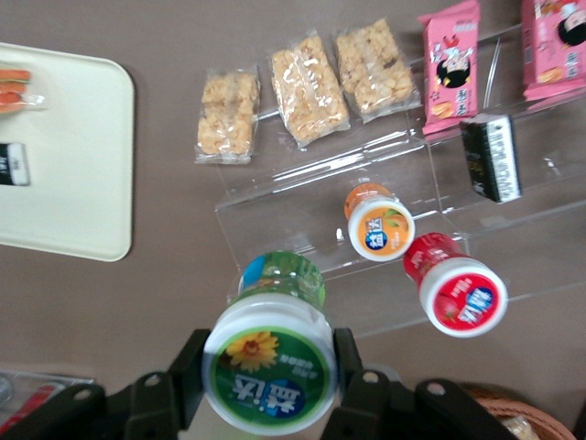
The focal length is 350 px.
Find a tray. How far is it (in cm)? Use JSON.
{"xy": [74, 211], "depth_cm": 48.9}
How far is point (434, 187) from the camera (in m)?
0.448
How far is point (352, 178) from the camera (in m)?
0.453
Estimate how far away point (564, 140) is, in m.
0.425
